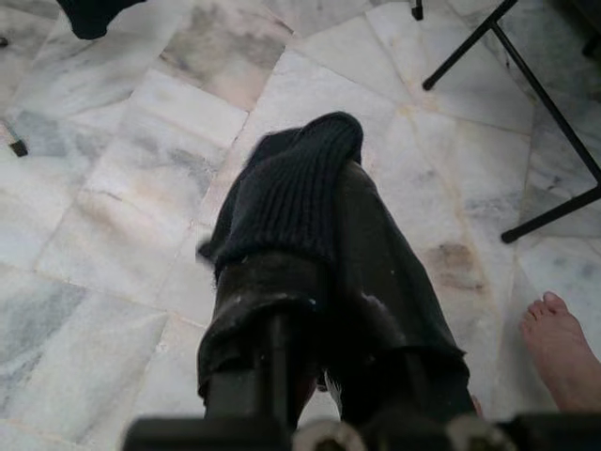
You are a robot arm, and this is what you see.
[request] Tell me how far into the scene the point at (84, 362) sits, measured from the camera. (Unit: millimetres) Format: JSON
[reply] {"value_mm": 653}
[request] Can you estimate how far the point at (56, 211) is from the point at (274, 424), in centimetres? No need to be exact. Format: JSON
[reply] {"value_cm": 87}
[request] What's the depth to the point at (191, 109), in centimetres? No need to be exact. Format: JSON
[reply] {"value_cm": 86}
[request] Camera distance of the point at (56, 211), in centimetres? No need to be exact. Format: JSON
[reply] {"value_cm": 77}
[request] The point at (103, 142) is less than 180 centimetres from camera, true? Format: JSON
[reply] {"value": true}
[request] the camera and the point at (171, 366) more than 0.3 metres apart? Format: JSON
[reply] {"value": true}
